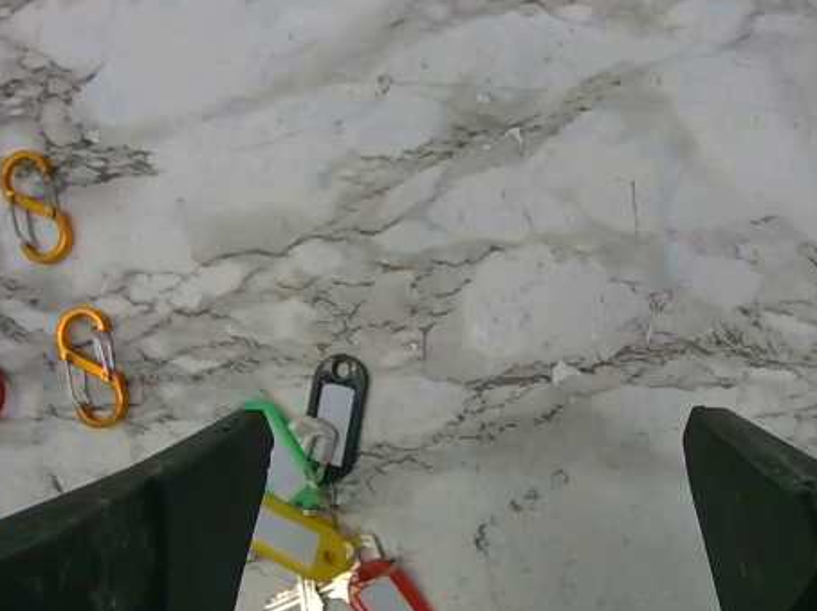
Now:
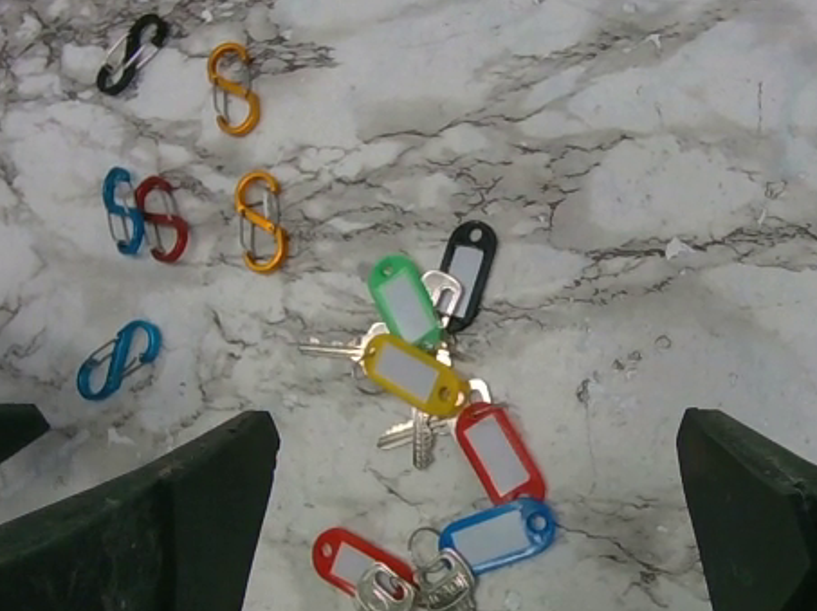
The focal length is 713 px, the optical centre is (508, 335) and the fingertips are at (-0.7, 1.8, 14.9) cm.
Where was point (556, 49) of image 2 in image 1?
[408, 148]
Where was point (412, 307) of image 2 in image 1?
[281, 459]
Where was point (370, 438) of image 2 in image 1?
[254, 608]
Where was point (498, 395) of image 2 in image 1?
[389, 549]
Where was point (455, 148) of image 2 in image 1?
[307, 269]
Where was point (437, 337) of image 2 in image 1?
[314, 493]
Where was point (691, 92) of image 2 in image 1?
[561, 194]
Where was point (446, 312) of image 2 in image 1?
[320, 461]
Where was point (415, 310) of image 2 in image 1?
[286, 463]
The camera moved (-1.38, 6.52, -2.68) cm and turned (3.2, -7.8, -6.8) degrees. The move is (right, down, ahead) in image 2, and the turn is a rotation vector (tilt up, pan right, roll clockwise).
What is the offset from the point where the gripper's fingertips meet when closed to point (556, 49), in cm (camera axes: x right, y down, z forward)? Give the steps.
Match in image 1: (408, 148)
Lens distortion: small
Without the rotation = (408, 148) rotated by (-3.2, 7.8, 6.8) degrees = (526, 187)
Shift in y = 187 - 49 = 138 px
Pixels from centre = 187 - 335 = -148 px
Depth = (focal length × move down - pixels from centre × move ahead) / shift = (713 × 6.52 - (-148) × (-2.68)) / 138 = (4648.76 - 396.64) / 138 = 4252.12 / 138 = 30.8 cm
Right of the camera = (x - centre x) × depth / focal length = (556 - 508) × 30.8 / 713 = 2.1 cm
Down from the camera = (y - centre y) × depth / focal length = (49 - 335) × 30.8 / 713 = -12.4 cm
Offset = (right, down, depth) - fingertips = (2.1, -12.4, 30.8) - (-0.7, 1.8, 14.9) = (2.8, -14.2, 15.9) cm
Between the fingers? no
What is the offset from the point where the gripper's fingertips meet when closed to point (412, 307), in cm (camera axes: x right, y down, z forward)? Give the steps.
Match in image 1: (281, 459)
Lens distortion: small
Without the rotation = (281, 459) rotated by (-3.2, 7.8, 6.8) degrees = (367, 474)
Shift in y = 474 - 307 = 167 px
Pixels from centre = 474 - 335 = 139 px
Depth = (focal length × move down - pixels from centre × move ahead) / shift = (713 × 6.52 - 139 × (-2.68)) / 167 = (4648.76 - (-372.52)) / 167 = 5021.28 / 167 = 30.1 cm
Right of the camera = (x - centre x) × depth / focal length = (412 - 508) × 30.1 / 713 = -4.1 cm
Down from the camera = (y - centre y) × depth / focal length = (307 - 335) × 30.1 / 713 = -1.2 cm
Offset = (right, down, depth) - fingertips = (-4.1, -1.2, 30.1) - (-0.7, 1.8, 14.9) = (-3.4, -3.0, 15.2) cm
Between the fingers? no
